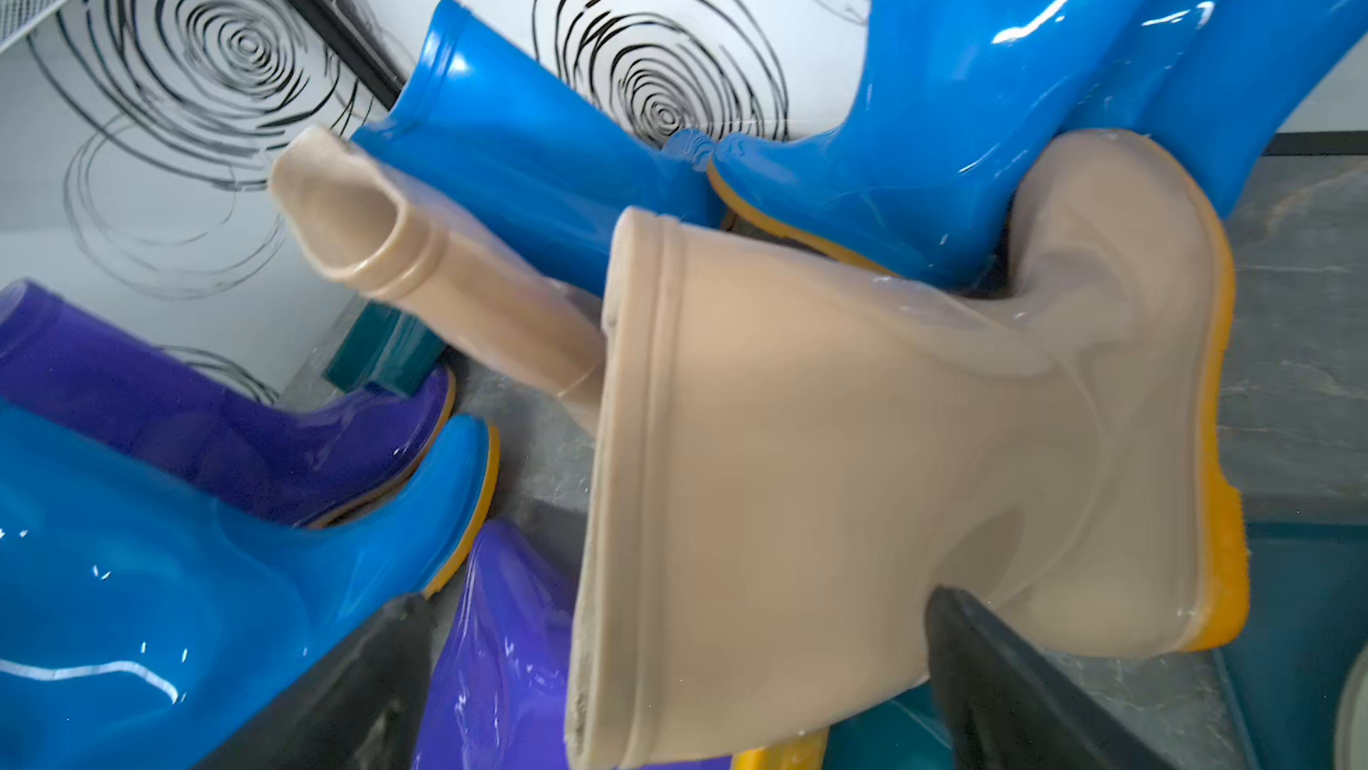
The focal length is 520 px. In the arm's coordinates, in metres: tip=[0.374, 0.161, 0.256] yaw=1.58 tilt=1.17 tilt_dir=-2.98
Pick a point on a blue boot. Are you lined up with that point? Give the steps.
Blue boot: at (141, 611)
Where the gripper would land if lowered straight down: (774, 674)
Gap right in the image ≈ -0.318 m
Gap up in the image ≈ 0.035 m
Image right, in the arm's axes = (cos(yaw), sin(yaw)) = (cos(1.58), sin(1.58)) = (-0.009, 1.000)
Image up, in the arm's axes = (-sin(yaw), cos(yaw)) = (-1.000, -0.009)
Move = gap right * image right + gap up * image up = -0.318 * (-0.009, 1.000) + 0.035 * (-1.000, -0.009) = (-0.032, -0.318) m
New position = tip + move = (0.374, 0.161) + (-0.032, -0.318) = (0.342, -0.157) m
Distance to move = sqrt((-0.032)^2 + (-0.318)^2) = 0.320 m
Lined up (within 0.02 m)? 0.320 >= 0.02, so no
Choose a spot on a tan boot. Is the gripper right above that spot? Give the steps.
Tan boot: at (863, 439)
Where the gripper would land if lowered straight down: (774, 674)
Gap right in the image ≈ 0.038 m
Gap up in the image ≈ 0.059 m
Image right, in the arm's axes = (cos(yaw), sin(yaw)) = (cos(1.58), sin(1.58)) = (-0.009, 1.000)
Image up, in the arm's axes = (-sin(yaw), cos(yaw)) = (-1.000, -0.009)
Move = gap right * image right + gap up * image up = 0.038 * (-0.009, 1.000) + 0.059 * (-1.000, -0.009) = (-0.059, 0.037) m
New position = tip + move = (0.374, 0.161) + (-0.059, 0.037) = (0.315, 0.198) m
Distance to move = sqrt((-0.059)^2 + 0.037^2) = 0.070 m
Lined up (within 0.02 m)? 0.070 >= 0.02, so no
